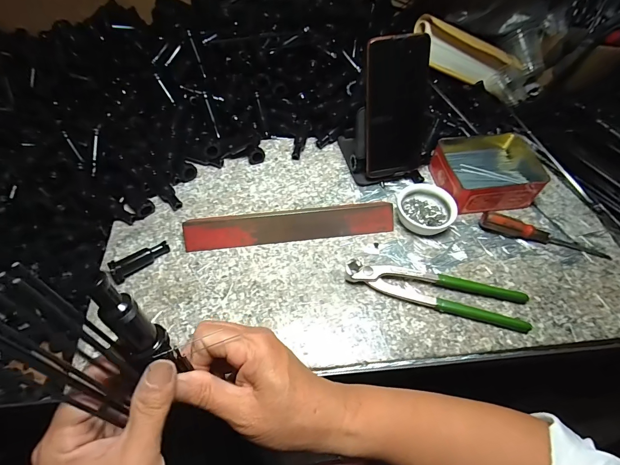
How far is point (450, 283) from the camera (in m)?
0.37
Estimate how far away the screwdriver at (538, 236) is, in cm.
41.5
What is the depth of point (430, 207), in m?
0.42
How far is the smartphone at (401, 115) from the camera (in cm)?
42.2
